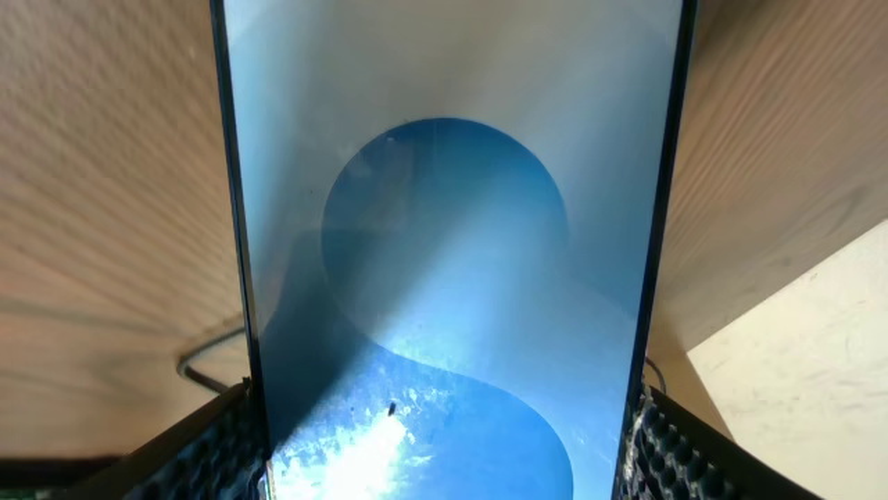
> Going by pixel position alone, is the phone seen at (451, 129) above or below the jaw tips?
Above.
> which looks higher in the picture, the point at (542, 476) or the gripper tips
The gripper tips.
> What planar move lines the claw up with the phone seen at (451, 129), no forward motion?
Right 0.2cm and up 5.8cm.
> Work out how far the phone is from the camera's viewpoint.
Roughly 7.2cm.
